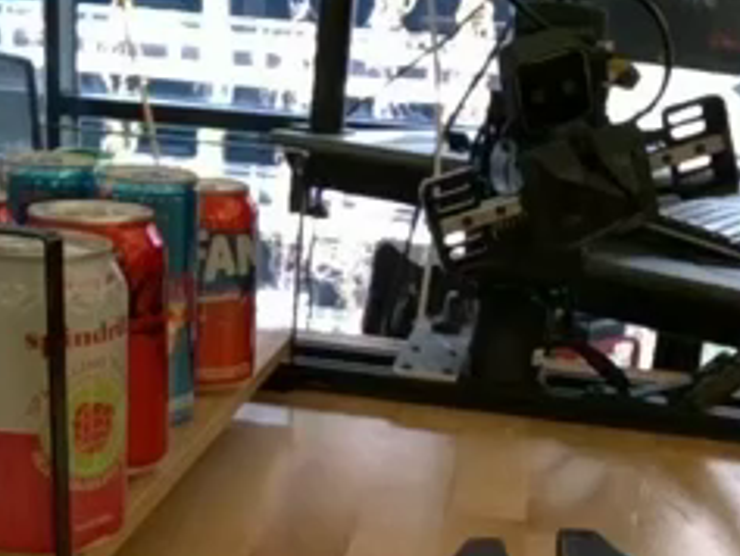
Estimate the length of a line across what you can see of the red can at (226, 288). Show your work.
Physical size ~ 12.1 cm
Edge pixels: (226, 179), (226, 385)
Size in pixels = 385 - 179 = 206 px
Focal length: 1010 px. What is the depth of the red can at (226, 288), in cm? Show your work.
Distance = focal length * physical size / size in pixels = 1010 * 12.1 / 206 = 59.3 cm
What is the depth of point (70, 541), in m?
0.376
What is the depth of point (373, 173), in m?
1.191
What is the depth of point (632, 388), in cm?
77.4
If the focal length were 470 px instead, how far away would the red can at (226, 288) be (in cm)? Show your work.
Distance = focal length * physical size / size in pixels = 470 * 12.1 / 206 = 27.6 cm
